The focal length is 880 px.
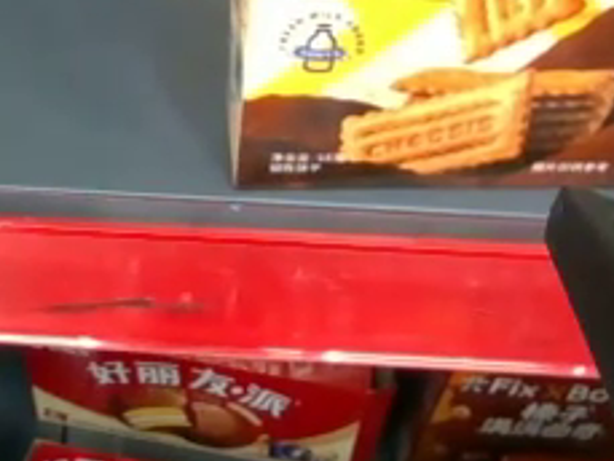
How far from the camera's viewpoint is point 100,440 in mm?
646

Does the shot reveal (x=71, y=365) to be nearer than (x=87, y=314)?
No

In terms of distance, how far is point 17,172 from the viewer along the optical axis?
25.5 cm

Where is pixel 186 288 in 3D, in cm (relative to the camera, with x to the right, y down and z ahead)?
(-3.5, 1.7, 25.1)

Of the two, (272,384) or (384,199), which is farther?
(272,384)

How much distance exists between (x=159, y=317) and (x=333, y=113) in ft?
0.251

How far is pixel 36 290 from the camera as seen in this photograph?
0.245 metres

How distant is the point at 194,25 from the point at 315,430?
0.372m

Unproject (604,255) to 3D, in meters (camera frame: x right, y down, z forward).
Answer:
(0.035, 0.003, 0.114)

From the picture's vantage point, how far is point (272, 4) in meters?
0.209

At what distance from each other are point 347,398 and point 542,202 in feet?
1.128

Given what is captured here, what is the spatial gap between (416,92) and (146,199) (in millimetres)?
81

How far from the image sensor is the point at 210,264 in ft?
0.816

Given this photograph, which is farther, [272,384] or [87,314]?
[272,384]

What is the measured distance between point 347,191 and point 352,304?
33mm

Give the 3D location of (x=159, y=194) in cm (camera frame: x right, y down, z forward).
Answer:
(-4.4, -1.1, 25.3)

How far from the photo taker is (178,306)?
0.828ft

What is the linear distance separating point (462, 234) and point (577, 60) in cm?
5.8

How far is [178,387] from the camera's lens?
602 mm

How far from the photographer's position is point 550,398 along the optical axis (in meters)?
0.568

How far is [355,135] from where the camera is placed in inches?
9.65
